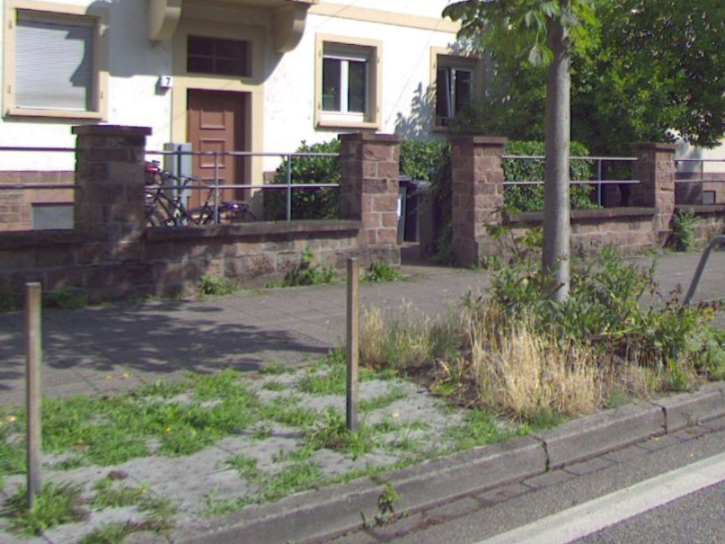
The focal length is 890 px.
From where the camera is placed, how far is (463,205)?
36.6 feet

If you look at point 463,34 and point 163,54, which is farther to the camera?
point 163,54

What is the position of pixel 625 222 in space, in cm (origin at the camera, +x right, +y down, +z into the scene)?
(380, -66, 1257)

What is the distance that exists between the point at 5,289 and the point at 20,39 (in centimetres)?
706

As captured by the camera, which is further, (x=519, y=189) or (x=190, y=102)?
(x=190, y=102)

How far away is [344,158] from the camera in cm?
1022

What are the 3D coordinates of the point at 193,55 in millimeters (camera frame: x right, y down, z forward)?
(-3332, -4133, 17763)

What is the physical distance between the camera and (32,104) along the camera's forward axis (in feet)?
45.7

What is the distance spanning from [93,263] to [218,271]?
1.19 m

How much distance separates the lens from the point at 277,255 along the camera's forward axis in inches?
370

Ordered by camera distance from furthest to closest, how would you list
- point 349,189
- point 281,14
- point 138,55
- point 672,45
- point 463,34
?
point 672,45 > point 281,14 > point 138,55 > point 349,189 > point 463,34

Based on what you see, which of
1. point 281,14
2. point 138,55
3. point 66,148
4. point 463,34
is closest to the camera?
point 463,34

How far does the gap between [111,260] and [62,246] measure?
45 cm

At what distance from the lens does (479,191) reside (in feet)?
35.8

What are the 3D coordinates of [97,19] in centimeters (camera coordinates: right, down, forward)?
(-414, -382, 1415)

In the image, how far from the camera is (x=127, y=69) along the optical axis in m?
14.5

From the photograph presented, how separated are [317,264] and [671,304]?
3.68 meters

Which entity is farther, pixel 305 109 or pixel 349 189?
pixel 305 109

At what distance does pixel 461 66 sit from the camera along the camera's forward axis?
18.5 m

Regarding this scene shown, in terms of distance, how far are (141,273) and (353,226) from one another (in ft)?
7.72

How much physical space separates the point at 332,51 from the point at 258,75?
172 centimetres

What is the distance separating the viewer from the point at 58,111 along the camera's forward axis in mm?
13935

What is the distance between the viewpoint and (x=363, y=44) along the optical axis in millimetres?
16900
